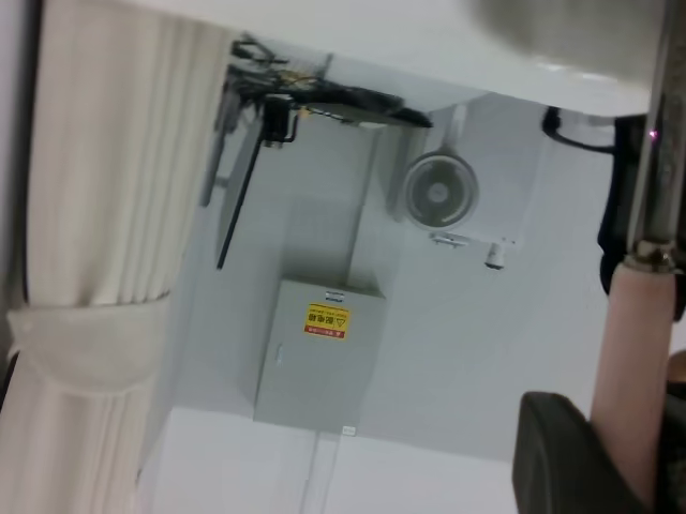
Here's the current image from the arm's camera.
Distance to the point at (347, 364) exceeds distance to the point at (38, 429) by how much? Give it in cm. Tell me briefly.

309.0cm.

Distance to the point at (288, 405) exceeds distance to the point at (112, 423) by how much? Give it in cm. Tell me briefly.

313.4cm.

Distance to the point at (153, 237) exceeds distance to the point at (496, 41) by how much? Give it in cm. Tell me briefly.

26.2cm.

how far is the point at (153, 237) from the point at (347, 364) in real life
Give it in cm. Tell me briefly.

Looks like 317.9cm.

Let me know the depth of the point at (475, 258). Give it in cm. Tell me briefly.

Close to 362.5cm.

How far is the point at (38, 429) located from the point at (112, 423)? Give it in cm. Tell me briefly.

About 7.8cm, straight-line.

